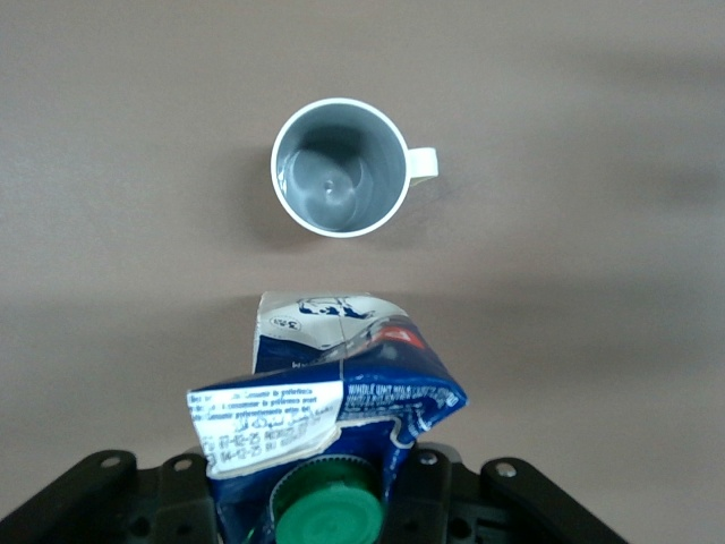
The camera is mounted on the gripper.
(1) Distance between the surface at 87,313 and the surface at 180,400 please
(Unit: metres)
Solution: 0.096
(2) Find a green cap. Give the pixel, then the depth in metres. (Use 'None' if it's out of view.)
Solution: 330,516, 0.106m
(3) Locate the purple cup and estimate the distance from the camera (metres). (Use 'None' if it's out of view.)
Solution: None
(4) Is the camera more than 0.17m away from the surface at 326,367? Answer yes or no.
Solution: no
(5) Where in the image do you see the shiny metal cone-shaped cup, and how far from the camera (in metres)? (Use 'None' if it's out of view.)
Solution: None
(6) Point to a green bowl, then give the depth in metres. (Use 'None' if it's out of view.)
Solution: None
